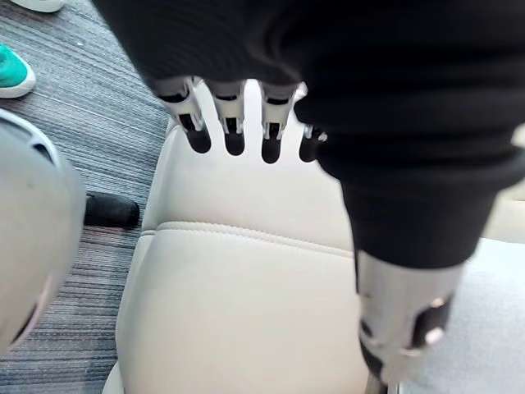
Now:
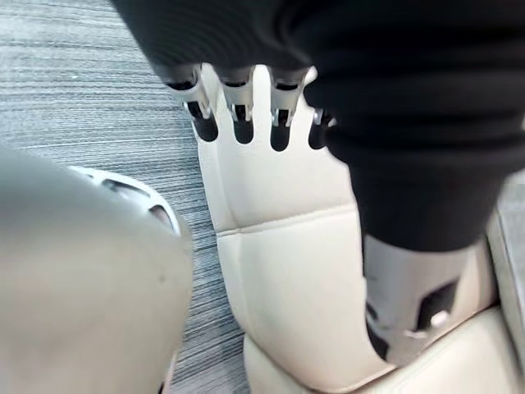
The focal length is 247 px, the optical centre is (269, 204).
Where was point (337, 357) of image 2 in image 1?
[174, 393]
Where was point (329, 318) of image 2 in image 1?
[184, 343]
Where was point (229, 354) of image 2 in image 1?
[95, 375]
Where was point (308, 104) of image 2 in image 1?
on the gripper
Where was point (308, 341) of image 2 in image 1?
[152, 363]
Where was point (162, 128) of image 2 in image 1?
[140, 119]
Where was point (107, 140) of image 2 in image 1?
[80, 107]
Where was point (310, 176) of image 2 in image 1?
[226, 190]
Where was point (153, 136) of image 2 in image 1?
[128, 123]
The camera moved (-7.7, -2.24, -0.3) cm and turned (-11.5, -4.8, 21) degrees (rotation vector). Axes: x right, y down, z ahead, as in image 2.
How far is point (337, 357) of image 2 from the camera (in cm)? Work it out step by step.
Match in image 1: (174, 393)
Lens distortion: small
With the camera's turn undone = (174, 393) rotated by (11.5, 4.8, -21) degrees = (262, 337)
Disparity in x = 262 − 337 = -75 px
Pixels from centre = 262 − 269 = -7 px
Depth = (focal length × move right − pixels from centre × move ahead) ÷ disparity = (247 × (-7.7) − (-7) × (-0.3)) ÷ (-75) = (-1901.9 − 2.1) ÷ (-75) = -1904 ÷ (-75) = 25.4 cm
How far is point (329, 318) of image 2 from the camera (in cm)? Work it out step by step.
Match in image 1: (184, 343)
Lens distortion: small
With the camera's turn undone = (184, 343) rotated by (11.5, 4.8, -21) degrees = (253, 298)
Disparity in x = 253 − 329 = -76 px
Pixels from centre = 253 − 269 = -16 px
Depth = (focal length × move right − pixels from centre × move ahead) ÷ disparity = (247 × (-7.7) − (-16) × (-0.3)) ÷ (-76) = (-1901.9 − 4.8) ÷ (-76) = -1906.7 ÷ (-76) = 25.1 cm
